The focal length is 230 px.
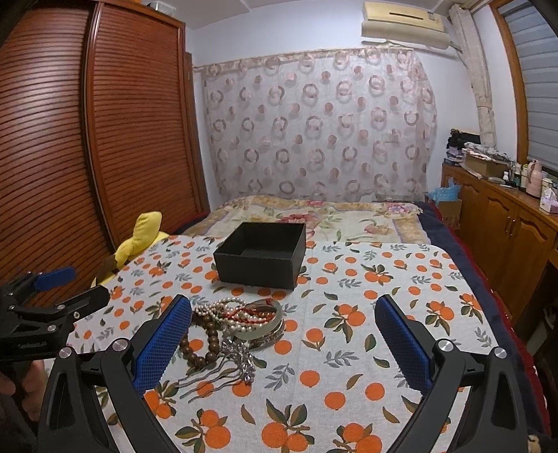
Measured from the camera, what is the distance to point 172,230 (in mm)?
1200

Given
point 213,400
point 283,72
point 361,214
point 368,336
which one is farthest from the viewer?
point 283,72

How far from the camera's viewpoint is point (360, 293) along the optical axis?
1.020 feet

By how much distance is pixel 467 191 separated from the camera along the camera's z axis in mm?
1332

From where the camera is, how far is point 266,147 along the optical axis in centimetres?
215.3

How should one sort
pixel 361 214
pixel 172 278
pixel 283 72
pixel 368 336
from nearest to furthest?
pixel 368 336, pixel 172 278, pixel 361 214, pixel 283 72

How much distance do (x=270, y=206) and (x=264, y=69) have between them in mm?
1452

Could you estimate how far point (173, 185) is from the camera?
47.28 inches

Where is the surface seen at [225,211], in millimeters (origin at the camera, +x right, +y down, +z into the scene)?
(-336, -94, 1404)

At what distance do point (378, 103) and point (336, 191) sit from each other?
0.97 meters

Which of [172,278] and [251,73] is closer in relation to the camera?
[172,278]

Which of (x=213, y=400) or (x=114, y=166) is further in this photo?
(x=114, y=166)

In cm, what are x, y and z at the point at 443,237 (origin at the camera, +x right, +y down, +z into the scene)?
(83.3, 4.6, 92.7)

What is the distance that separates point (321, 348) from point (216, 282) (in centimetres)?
21.3

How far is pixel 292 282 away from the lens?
0.33m

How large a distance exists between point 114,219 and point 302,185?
176.0 cm

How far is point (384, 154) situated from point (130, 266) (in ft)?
6.98

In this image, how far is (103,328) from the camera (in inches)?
10.06

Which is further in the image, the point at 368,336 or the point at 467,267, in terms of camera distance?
the point at 467,267

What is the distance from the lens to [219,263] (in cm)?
35.0

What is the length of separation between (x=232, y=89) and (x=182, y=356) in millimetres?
2368

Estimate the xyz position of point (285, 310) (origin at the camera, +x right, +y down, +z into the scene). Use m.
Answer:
(0.008, 0.115, 0.297)

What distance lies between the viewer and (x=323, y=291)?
1.070 ft
